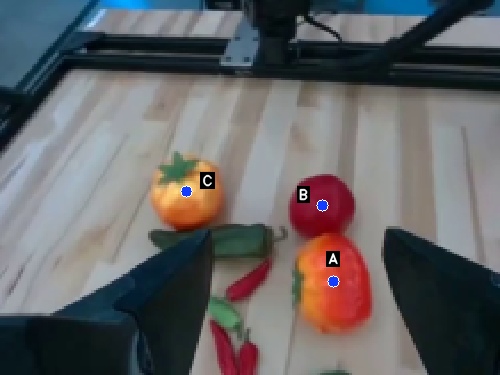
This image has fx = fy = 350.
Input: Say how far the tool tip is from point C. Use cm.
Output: About 25.2 centimeters.
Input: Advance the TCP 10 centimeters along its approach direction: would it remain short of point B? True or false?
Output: True.
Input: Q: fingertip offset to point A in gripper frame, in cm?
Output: 4.1 centimeters to the right, then 10.6 centimeters down, then 13.2 centimeters forward.
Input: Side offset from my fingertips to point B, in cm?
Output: 4.2 centimeters to the right.
